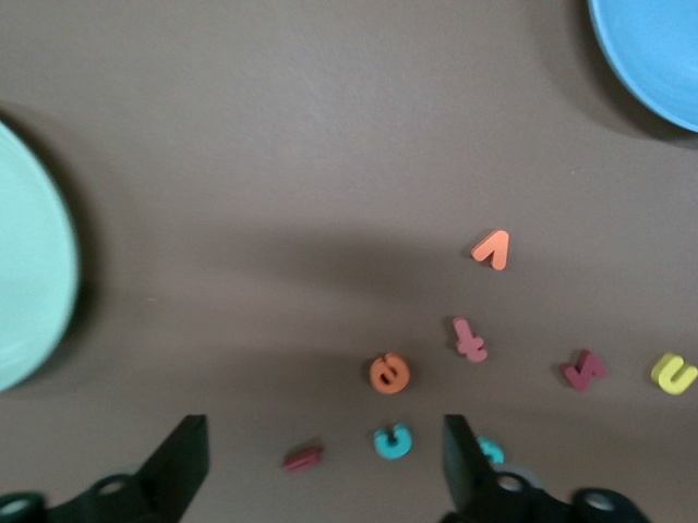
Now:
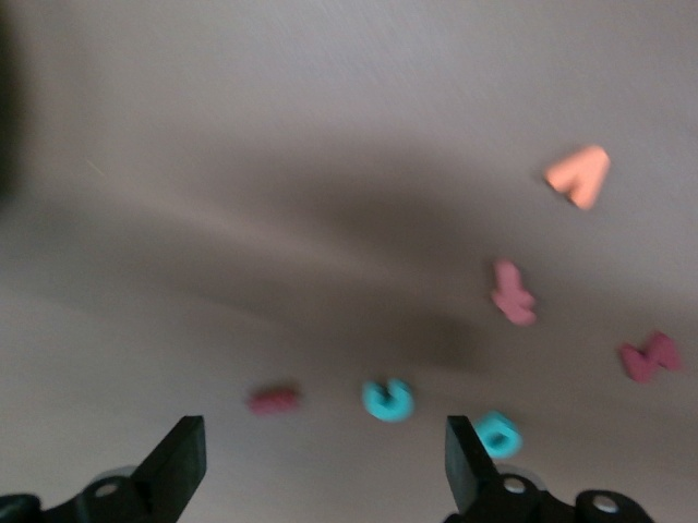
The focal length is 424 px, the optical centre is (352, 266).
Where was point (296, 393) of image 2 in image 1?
[321, 450]
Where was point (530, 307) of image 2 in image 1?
[482, 347]
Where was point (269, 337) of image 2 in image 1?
[293, 405]
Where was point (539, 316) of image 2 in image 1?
[490, 353]
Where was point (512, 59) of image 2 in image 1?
[428, 184]
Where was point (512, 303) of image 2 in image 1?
[468, 346]
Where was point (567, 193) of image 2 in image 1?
[488, 261]
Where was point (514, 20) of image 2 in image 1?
[424, 161]
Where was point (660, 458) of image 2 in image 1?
[617, 451]
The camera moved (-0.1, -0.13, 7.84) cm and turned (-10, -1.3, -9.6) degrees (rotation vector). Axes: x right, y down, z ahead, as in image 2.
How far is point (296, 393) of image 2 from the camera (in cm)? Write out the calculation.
In image 1: (321, 450)
Lens distortion: small
With the camera's turn undone = (321, 450) rotated by (10, 1.3, 9.6) degrees = (310, 361)
Shift in y = 361 - 393 = -32 px
Pixels from centre = 361 - 266 = 95 px
Depth = (focal length * move down - pixels from centre * move ahead) / shift = (424 * (-0.13) - 95 * 7.84) / (-32) = (-55.12 - 744.8) / (-32) = -799.92 / (-32) = 25.0 cm
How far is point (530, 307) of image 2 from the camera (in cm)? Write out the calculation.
In image 1: (482, 347)
Lens distortion: small
With the camera's turn undone = (482, 347) rotated by (10, 1.3, 9.6) degrees = (481, 294)
Shift in x = 481 - 530 = -49 px
Pixels from centre = 481 - 352 = 129 px
Depth = (focal length * move right - pixels from centre * move ahead) / shift = (424 * (-0.1) - 129 * 7.84) / (-49) = (-42.4 - 1011.36) / (-49) = -1053.76 / (-49) = 21.5 cm
